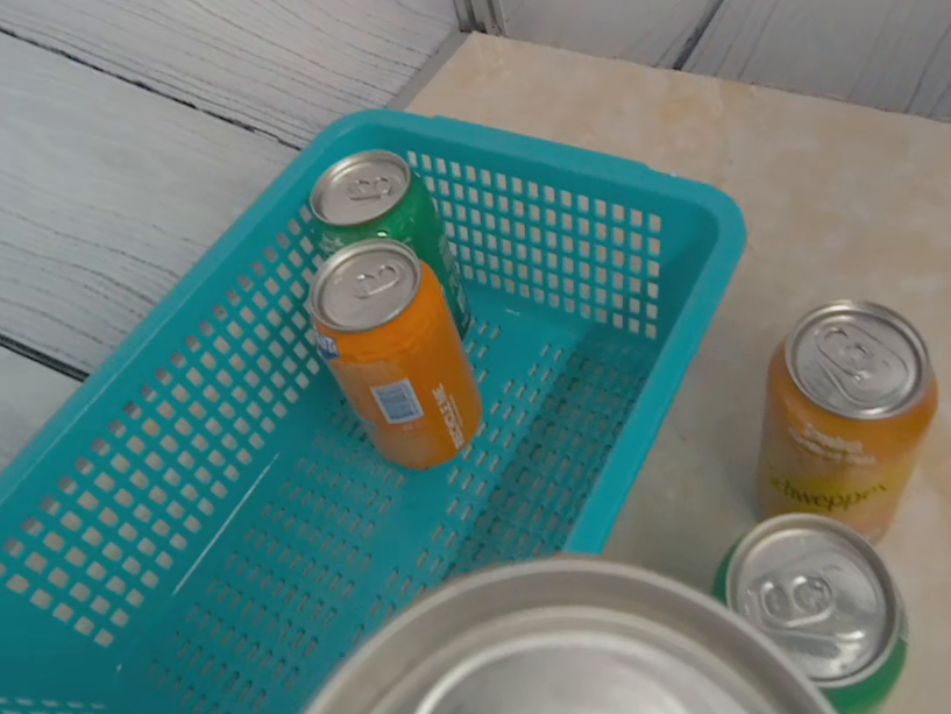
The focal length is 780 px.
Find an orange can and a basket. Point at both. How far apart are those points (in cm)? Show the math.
Orange can: pixel (383, 320), depth ≈ 34.3 cm
Basket: pixel (134, 612), depth ≈ 39.0 cm
Gap across the image ≈ 19.2 cm
Depth gap = 39.0 − 34.3 = 4.7 cm
Total distance = √(gap across the image² + depth gap²) = √(19.2² + 4.7²) = 19.8 cm
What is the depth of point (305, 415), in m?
0.456
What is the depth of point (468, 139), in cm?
42.6
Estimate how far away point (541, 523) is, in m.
0.398
